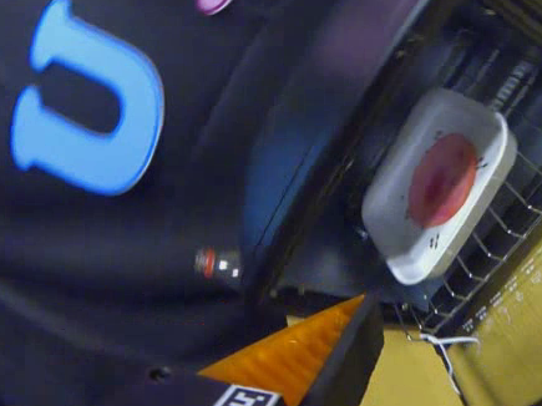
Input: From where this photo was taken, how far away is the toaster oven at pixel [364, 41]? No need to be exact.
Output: 0.21m.
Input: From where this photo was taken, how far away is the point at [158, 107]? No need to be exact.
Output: 0.65m.
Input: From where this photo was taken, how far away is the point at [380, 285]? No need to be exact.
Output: 0.33m.
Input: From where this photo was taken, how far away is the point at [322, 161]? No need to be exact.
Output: 0.20m.
